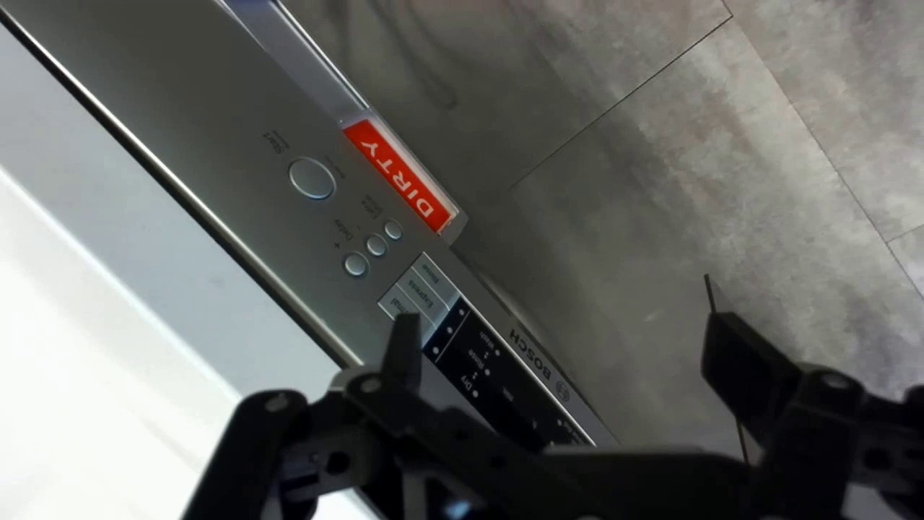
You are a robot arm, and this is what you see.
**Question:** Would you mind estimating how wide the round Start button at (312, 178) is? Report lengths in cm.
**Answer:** 2.2 centimeters or so.

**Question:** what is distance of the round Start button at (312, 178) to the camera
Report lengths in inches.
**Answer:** 9.3 inches or so.

